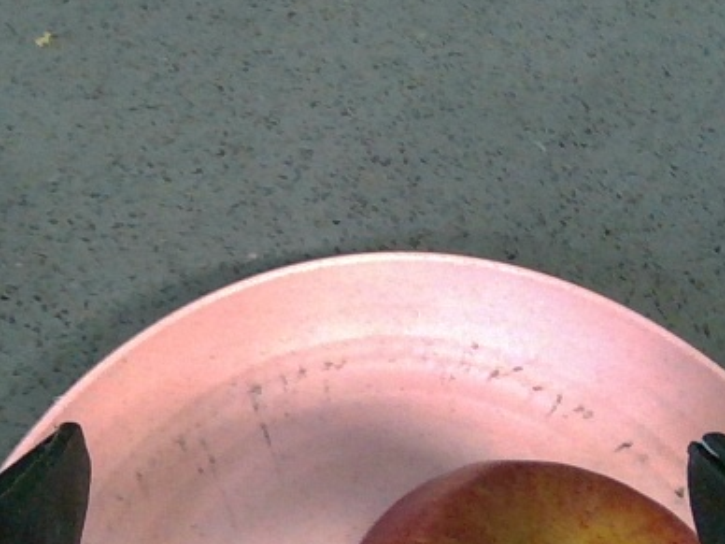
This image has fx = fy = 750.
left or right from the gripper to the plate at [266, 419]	left
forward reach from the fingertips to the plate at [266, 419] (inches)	3.2
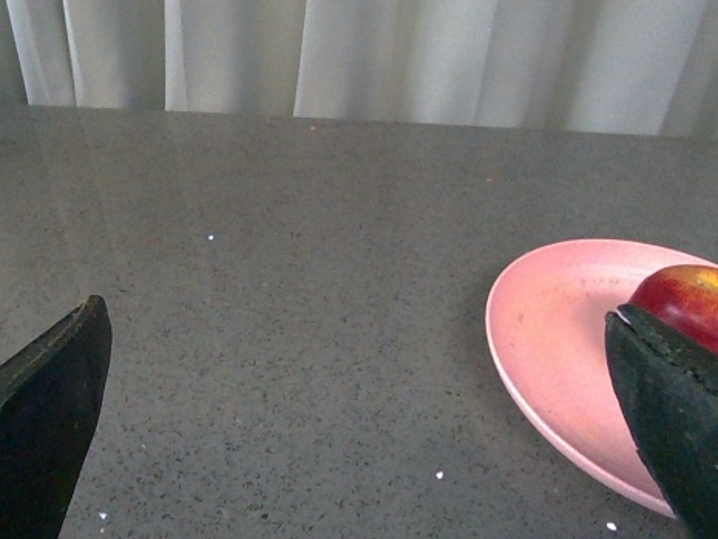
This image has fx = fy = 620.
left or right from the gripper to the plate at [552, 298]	right
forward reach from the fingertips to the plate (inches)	10.9
